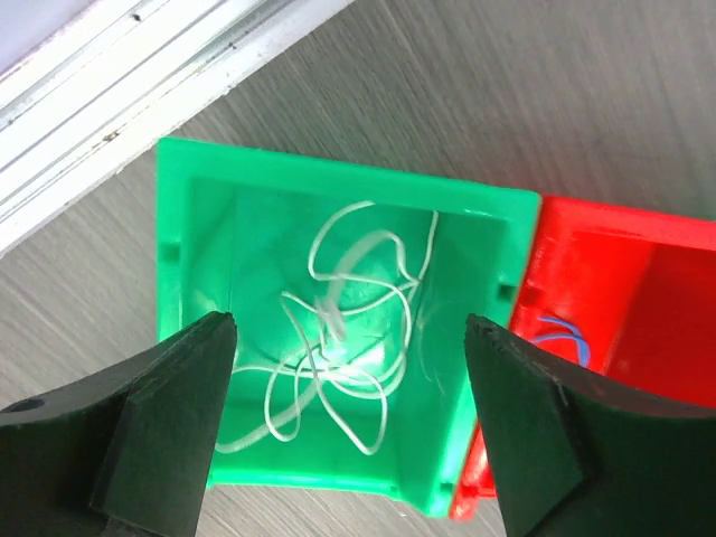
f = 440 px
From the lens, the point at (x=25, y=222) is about 0.216 metres away.
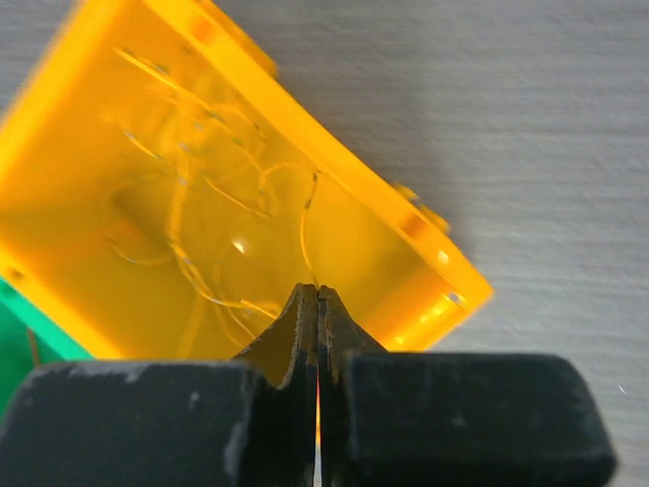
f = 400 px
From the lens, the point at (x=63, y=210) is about 0.175 metres away.
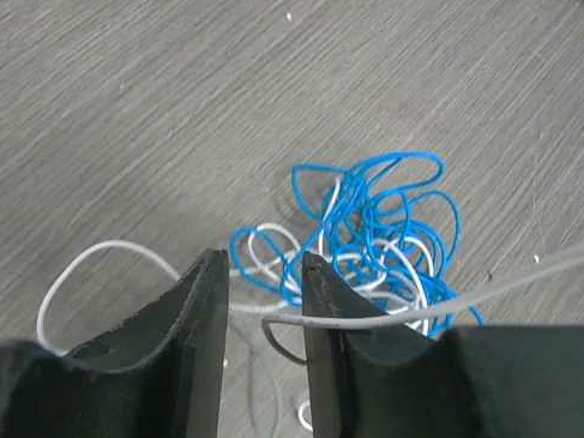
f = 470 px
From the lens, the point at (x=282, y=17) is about 0.239 metres away.
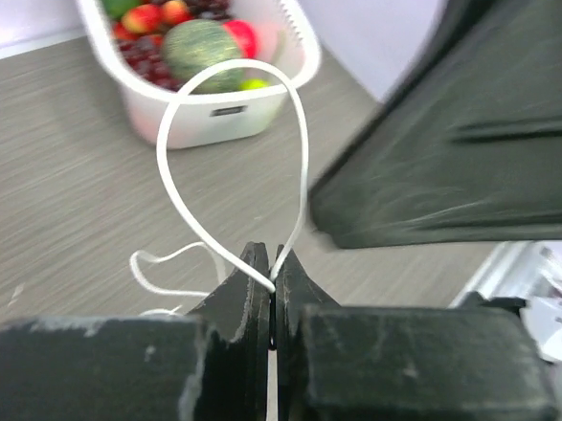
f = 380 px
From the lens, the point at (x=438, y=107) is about 0.080 metres away.
